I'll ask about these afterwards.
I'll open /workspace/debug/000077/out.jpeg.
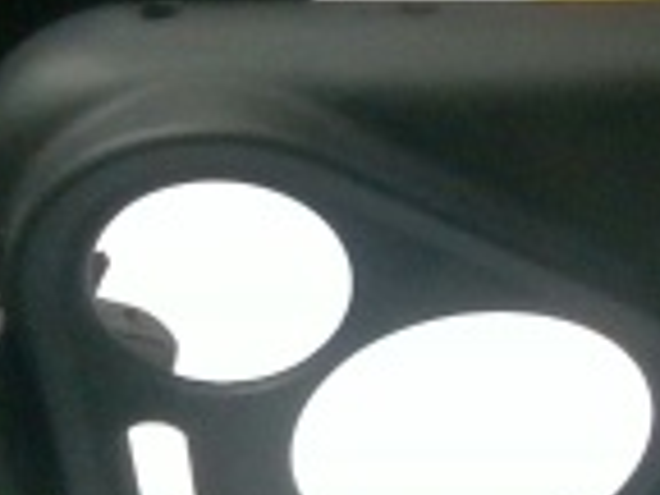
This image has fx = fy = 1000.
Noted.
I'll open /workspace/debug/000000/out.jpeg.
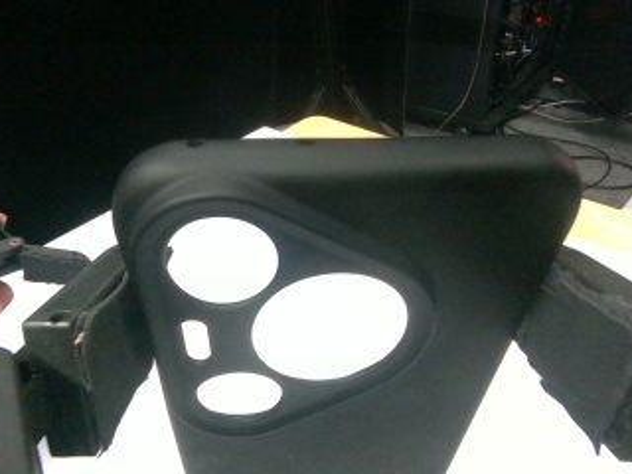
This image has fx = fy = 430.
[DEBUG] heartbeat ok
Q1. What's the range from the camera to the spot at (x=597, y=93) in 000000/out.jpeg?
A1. 157.1 centimetres

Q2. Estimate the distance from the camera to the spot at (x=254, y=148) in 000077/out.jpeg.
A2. 6.7 centimetres

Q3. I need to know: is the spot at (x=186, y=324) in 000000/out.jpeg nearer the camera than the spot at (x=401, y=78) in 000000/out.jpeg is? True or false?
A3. true

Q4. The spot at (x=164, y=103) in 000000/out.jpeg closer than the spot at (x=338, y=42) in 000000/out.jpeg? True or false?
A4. true

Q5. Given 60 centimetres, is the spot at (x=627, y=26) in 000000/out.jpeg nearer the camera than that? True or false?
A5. false

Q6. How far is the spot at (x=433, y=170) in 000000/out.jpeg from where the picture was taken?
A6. 6.8 centimetres

